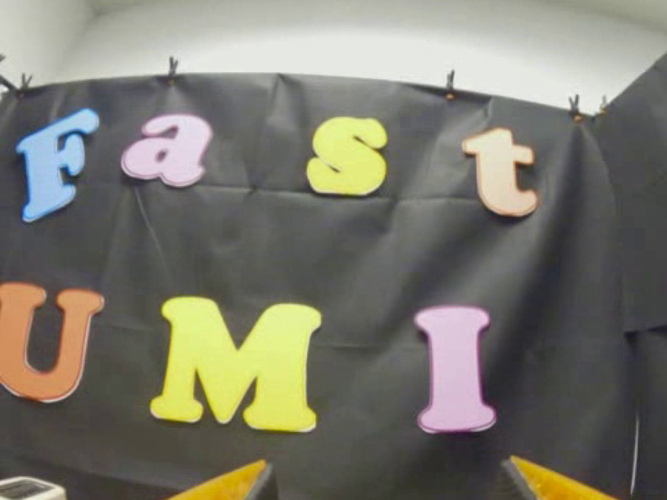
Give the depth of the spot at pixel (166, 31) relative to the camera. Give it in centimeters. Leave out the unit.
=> 195.9
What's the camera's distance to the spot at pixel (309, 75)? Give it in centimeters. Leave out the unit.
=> 120.1
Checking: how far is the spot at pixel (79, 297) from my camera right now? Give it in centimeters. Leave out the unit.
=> 91.5
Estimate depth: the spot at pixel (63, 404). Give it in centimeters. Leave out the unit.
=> 82.7
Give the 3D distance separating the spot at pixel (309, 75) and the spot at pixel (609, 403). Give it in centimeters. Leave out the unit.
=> 123.5
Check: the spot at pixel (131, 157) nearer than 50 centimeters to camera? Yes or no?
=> No.
